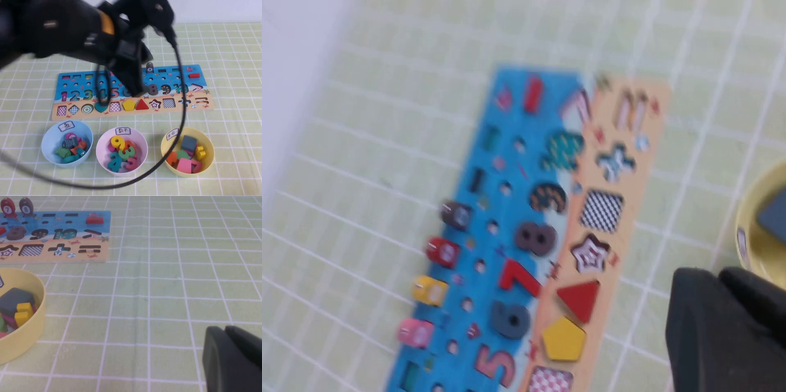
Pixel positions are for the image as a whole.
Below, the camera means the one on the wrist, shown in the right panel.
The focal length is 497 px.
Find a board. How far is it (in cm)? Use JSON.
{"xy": [510, 212], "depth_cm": 47.4}
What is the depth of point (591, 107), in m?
0.477
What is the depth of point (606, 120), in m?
0.466
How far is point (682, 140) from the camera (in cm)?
43.3
